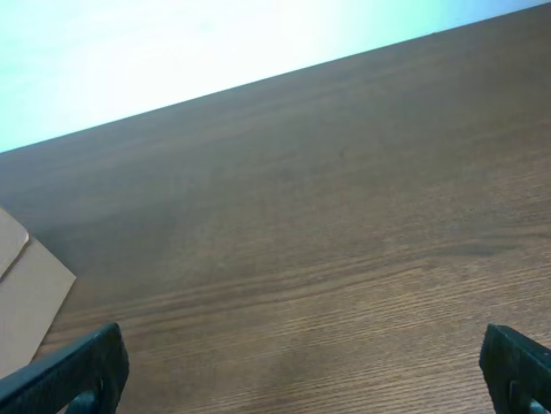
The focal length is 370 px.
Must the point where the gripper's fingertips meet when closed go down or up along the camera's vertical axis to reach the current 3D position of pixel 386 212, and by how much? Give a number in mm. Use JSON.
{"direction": "up", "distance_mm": 30}

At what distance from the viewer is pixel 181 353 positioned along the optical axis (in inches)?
10.75

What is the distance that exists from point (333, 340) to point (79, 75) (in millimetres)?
550

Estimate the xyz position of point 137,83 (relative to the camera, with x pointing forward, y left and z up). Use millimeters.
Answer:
(590, 211, 190)

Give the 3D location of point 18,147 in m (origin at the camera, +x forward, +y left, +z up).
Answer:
(0.651, 0.424, 0.098)

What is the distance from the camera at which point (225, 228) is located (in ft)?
1.180

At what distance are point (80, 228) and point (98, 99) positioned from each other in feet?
0.886

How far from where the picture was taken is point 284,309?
0.275 m

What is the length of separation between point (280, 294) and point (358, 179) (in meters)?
0.140

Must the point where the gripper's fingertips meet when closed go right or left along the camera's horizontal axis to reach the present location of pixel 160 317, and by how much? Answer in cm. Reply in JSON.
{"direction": "left", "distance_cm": 9.8}

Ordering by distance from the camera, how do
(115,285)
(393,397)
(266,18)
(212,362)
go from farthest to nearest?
(266,18), (115,285), (212,362), (393,397)

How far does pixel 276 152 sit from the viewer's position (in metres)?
0.430

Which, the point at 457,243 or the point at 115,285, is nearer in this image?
the point at 457,243

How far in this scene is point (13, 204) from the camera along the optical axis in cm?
51.1

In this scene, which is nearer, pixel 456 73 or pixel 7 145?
pixel 456 73

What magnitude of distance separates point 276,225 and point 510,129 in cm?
25.0

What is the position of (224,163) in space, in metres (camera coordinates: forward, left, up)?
(0.443, 0.059, 0.050)

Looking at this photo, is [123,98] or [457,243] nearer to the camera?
[457,243]

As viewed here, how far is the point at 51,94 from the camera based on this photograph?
1.962ft

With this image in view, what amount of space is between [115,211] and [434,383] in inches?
14.33

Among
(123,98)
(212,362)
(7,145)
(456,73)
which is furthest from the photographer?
(7,145)

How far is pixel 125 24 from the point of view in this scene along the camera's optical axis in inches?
21.08

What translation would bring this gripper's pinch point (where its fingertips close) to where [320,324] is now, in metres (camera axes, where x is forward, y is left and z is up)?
(0.163, -0.024, -0.047)

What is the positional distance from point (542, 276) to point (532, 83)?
0.268m

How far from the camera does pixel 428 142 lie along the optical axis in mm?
369

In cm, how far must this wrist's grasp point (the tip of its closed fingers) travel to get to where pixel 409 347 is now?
16.3

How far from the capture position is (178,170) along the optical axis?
1.510 feet
